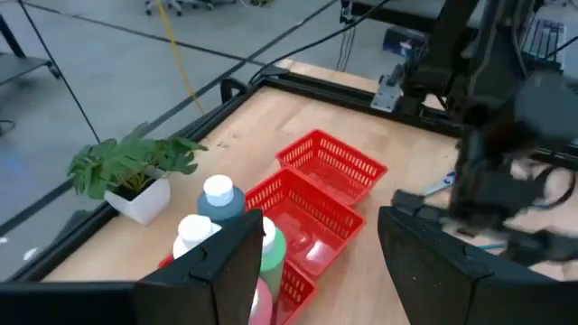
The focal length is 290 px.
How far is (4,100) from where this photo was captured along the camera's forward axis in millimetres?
2259

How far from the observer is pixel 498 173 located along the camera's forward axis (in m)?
0.27

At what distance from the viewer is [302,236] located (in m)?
0.43

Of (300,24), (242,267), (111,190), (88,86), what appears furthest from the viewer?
(300,24)

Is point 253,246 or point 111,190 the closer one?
point 253,246

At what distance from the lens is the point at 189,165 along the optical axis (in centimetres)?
41.4

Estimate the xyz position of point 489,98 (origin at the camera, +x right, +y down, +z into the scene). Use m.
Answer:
(0.222, -0.074, 0.323)

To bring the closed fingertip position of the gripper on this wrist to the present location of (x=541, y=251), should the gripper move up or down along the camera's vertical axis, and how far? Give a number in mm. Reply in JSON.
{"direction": "down", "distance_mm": 65}

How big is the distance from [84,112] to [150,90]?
50.4 centimetres

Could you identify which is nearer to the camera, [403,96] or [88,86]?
[403,96]

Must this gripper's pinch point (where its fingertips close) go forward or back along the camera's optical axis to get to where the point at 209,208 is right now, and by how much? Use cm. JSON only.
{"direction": "forward", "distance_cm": 17.8}

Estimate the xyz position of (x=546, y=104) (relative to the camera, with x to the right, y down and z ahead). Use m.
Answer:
(0.226, -0.054, 0.256)

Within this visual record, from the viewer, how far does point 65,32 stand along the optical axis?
10.487 ft

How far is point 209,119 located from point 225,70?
90.56 inches

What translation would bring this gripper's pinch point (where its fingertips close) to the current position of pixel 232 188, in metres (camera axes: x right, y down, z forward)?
(-0.069, 0.004, 0.184)

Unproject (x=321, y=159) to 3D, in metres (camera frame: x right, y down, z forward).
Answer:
(0.058, -0.012, 0.557)

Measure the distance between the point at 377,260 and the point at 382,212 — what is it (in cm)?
34.6

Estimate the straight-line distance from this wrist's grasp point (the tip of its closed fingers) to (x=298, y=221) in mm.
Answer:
352

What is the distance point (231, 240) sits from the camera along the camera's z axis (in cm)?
7.7

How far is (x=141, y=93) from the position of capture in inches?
93.84

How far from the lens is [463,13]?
0.49m

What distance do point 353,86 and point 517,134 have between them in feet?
1.78

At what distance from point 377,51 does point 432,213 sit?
3248 mm

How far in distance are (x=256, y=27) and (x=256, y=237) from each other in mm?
3943

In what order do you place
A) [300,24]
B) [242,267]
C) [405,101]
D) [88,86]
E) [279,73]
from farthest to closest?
[300,24]
[88,86]
[279,73]
[405,101]
[242,267]

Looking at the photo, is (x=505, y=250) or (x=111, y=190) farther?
(x=111, y=190)

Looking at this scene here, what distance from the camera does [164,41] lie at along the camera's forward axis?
3153 mm
